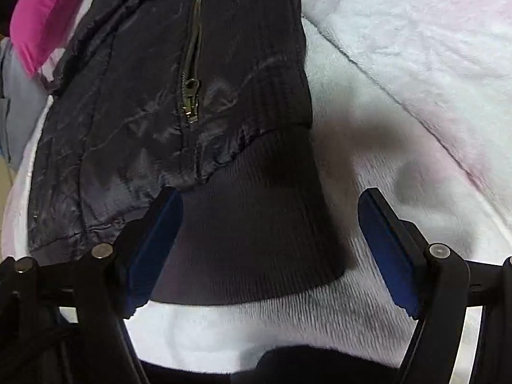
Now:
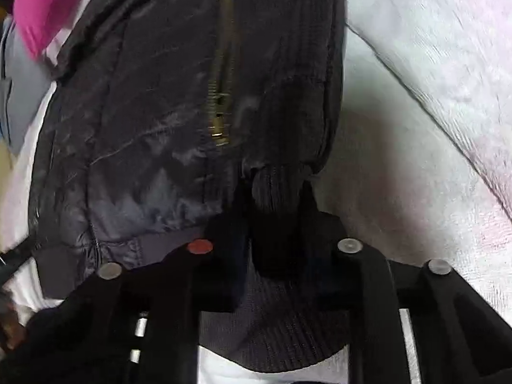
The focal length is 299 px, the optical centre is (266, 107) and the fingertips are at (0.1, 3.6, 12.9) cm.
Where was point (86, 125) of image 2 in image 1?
[80, 127]
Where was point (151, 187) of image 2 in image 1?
[134, 167]
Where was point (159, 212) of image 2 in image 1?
[142, 188]
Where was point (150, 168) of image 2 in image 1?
[133, 150]
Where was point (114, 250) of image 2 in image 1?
[102, 233]
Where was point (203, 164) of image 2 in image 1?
[179, 139]
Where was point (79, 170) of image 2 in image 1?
[72, 166]
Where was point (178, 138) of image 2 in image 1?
[155, 121]
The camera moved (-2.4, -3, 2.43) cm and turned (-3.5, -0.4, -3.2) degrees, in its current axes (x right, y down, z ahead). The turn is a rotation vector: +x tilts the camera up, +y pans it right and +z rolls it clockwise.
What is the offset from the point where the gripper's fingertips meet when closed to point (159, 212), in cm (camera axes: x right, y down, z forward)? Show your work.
Same point in image 1: (142, 188)
Lens distortion: too large to triangulate
Depth by eye: about 16.8 cm
Right of the camera: about -6.6 cm
Down from the camera: about 6.5 cm
Offset = (right, down, depth) - fingertips = (-6.6, 6.5, 16.8) - (0.1, 3.6, 12.9) = (-6.7, 2.9, 3.9) cm
Would closing now pinch that exact spot? no
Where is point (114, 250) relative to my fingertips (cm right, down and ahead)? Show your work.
Same point in image 1: (102, 233)
Lens distortion: too large to triangulate
Depth by eye: about 18.8 cm
Right of the camera: about -11.6 cm
Down from the camera: about 10.9 cm
Offset = (right, down, depth) - fingertips = (-11.6, 10.9, 18.8) - (0.1, 3.6, 12.9) = (-11.7, 7.3, 5.9) cm
Would closing now pinch that exact spot? no
